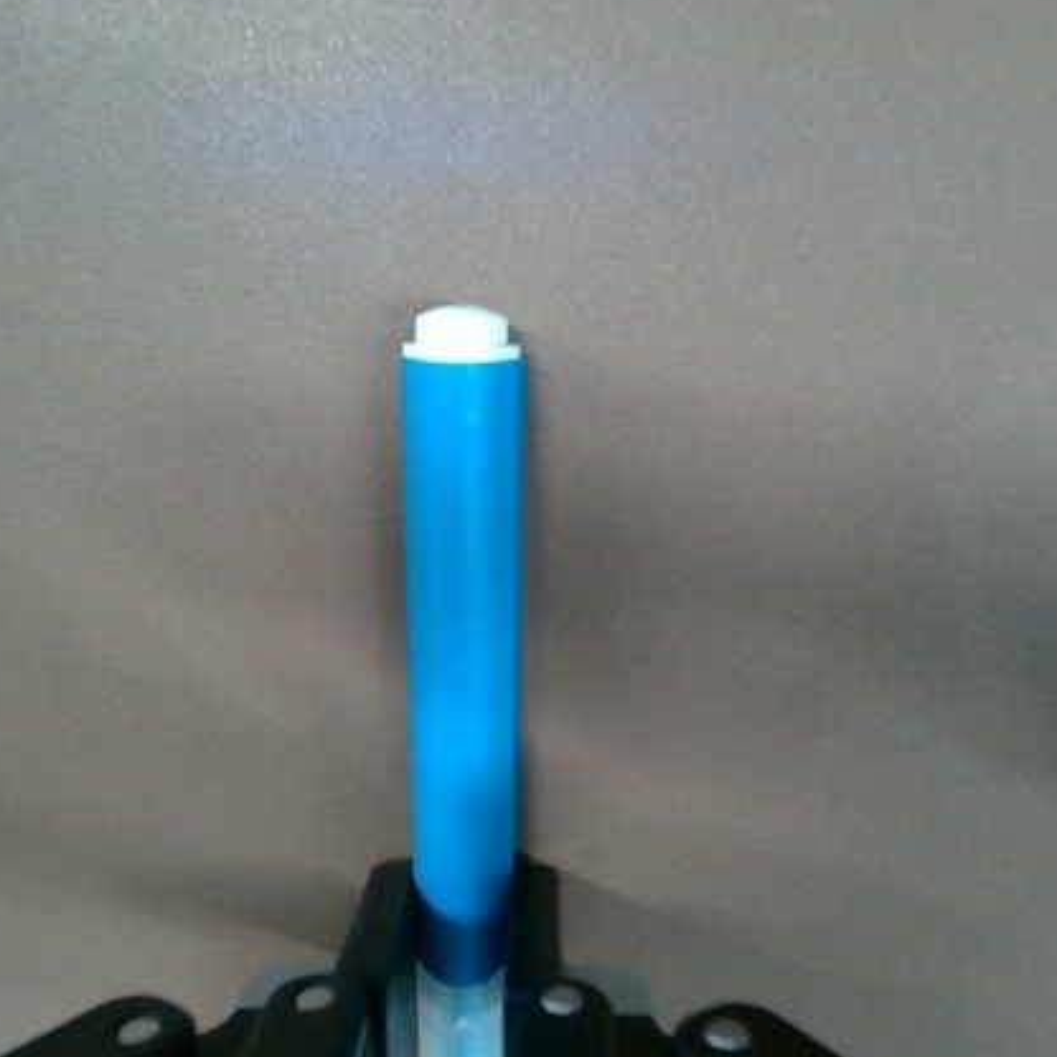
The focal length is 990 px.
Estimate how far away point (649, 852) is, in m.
0.151
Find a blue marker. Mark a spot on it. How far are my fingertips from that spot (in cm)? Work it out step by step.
Where the fingertips would meet: at (470, 931), depth ≈ 16.4 cm
Blue marker: at (463, 364), depth ≈ 11.9 cm
Ahead = object depth - fingertip depth = 11.9 - 16.4 = -4.5 cm
Right of the fingertips ≈ 0.2 cm
Down from the fingertips ≈ -8.5 cm
Straight-line distance = √(ahead² + right² + down²) = √((-4.5)² + 0.2² + (-8.5)²) = 9.6 cm
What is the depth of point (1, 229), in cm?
13.1
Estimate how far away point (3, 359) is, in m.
0.136
